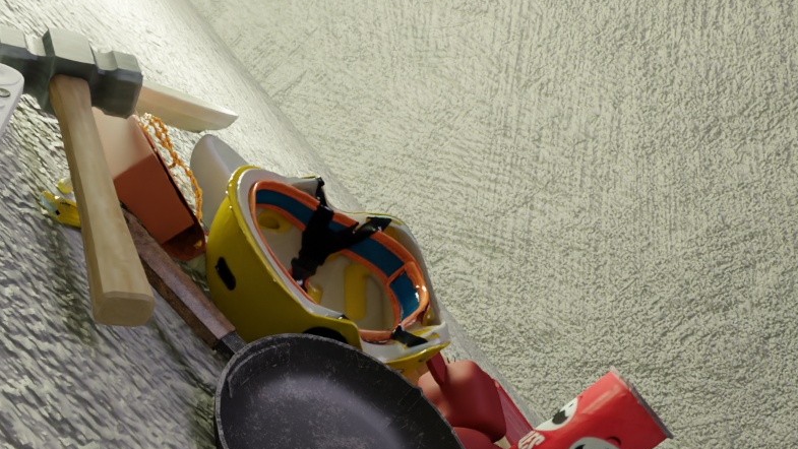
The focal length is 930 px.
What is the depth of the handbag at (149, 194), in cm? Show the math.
Endpoints: (98, 109), (187, 260)
Actual size ≈ 15.7 cm
Apparent size = √((187 - 98)² + (260 - 109)²) = 175 px
Distance = focal length · actual size / apparent size = 930 · 15.7 / 175 = 83.4 cm
